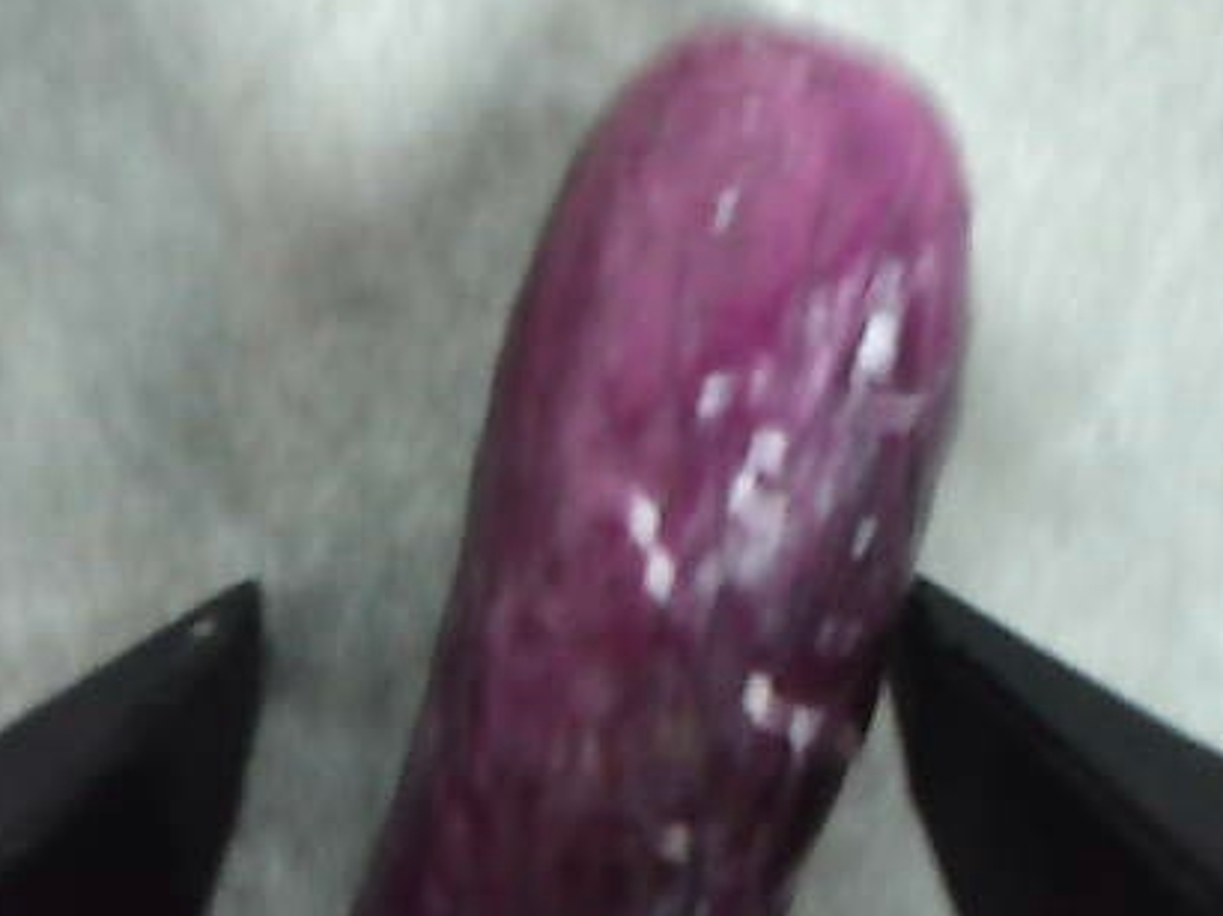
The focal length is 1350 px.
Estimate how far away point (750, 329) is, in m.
0.100
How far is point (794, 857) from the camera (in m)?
0.106
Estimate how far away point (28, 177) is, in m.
0.140
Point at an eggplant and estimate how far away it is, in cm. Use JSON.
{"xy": [720, 419], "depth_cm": 9.9}
